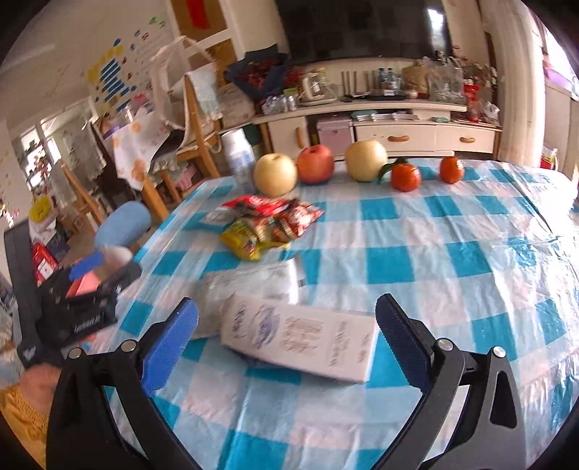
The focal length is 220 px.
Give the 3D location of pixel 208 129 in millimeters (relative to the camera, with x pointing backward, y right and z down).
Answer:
(-1396, -559, -769)

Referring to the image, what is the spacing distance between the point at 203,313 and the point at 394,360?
0.202m

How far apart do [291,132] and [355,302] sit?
132.3cm

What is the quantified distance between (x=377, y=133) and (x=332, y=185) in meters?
1.067

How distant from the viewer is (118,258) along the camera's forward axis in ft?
1.271

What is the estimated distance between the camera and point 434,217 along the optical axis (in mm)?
274

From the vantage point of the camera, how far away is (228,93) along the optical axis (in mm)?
1347

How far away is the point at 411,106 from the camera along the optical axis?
3.420 feet

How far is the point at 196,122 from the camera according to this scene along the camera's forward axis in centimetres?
115.6

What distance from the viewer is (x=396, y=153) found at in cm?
123.5

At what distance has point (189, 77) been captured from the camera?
0.953 m

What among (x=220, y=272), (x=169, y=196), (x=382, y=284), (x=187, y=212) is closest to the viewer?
(x=382, y=284)

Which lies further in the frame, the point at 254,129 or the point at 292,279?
the point at 254,129

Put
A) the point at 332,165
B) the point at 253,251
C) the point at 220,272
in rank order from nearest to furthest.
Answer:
the point at 220,272 < the point at 253,251 < the point at 332,165

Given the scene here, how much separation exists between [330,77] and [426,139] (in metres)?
0.784

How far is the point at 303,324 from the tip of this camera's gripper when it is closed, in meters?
0.050

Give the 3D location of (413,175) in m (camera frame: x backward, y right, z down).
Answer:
(-0.314, 0.210, -0.101)

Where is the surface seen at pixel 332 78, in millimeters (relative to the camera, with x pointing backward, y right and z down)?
(-1249, 329, -1112)

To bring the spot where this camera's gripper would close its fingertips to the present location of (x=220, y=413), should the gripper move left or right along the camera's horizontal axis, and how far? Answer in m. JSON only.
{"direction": "left", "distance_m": 0.061}

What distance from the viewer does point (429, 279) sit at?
206 millimetres

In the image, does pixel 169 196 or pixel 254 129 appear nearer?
pixel 254 129

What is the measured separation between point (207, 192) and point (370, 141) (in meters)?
0.390

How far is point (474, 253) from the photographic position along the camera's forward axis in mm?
207

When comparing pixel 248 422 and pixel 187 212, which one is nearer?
pixel 248 422

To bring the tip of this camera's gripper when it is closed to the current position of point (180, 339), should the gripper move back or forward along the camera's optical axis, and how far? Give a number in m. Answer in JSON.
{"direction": "back", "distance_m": 0.044}

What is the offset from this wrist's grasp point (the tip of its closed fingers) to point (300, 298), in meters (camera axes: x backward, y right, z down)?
(-0.106, 0.015, 0.032)

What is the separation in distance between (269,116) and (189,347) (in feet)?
4.506
